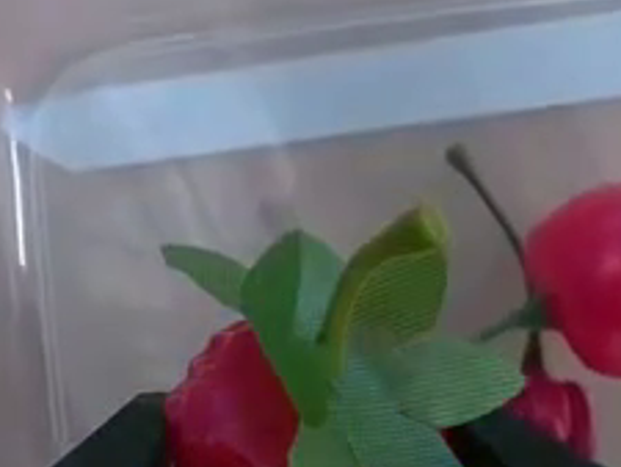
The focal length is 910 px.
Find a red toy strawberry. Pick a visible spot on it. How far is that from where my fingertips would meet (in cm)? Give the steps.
Where the fingertips would meet: at (316, 436), depth ≈ 10.9 cm
Red toy strawberry: at (316, 402), depth ≈ 9.3 cm
Forward = object depth - fingertip depth = 9.3 - 10.9 = -1.6 cm
Right of the fingertips ≈ -0.2 cm
Down from the fingertips ≈ -0.6 cm
Distance = sqrt(forward^2 + right^2 + down^2) = sqrt((-1.6)^2 + (-0.2)^2 + (-0.6)^2) = 1.7 cm
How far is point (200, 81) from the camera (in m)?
0.13
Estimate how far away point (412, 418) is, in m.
0.09
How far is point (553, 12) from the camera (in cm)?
12.5
